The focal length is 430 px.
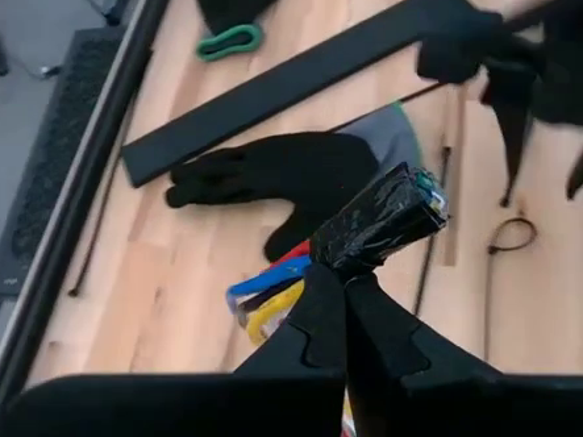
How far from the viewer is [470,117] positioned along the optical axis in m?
0.398

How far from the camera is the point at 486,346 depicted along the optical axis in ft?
1.061

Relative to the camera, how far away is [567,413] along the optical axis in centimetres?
3.5

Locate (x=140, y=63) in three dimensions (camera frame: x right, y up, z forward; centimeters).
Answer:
(-17.7, 18.2, 50.4)

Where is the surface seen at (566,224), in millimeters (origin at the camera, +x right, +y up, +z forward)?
(229, -5, 345)

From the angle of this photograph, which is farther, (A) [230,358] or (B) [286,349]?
(A) [230,358]

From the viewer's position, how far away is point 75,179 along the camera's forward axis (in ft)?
1.483

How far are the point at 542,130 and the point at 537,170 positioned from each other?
4.2 centimetres

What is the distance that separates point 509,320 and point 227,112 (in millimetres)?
331

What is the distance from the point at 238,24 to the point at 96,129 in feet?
0.649

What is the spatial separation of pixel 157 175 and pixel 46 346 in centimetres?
19.1

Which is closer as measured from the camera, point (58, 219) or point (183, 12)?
point (58, 219)

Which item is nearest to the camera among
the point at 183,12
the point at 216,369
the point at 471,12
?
the point at 216,369

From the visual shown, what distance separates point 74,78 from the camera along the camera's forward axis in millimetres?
916

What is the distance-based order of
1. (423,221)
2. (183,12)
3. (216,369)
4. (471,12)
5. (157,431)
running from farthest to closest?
1. (183,12)
2. (471,12)
3. (216,369)
4. (423,221)
5. (157,431)

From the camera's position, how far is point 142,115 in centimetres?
48.2

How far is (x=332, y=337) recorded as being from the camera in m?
0.070

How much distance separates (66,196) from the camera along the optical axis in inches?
17.47

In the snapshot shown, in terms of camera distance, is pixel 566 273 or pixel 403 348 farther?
pixel 566 273

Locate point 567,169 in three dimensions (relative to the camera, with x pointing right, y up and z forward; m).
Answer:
(0.241, 0.043, 0.361)

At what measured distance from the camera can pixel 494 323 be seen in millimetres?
329

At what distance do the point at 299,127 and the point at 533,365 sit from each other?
11.56 inches

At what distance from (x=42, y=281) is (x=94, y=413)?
43.9cm
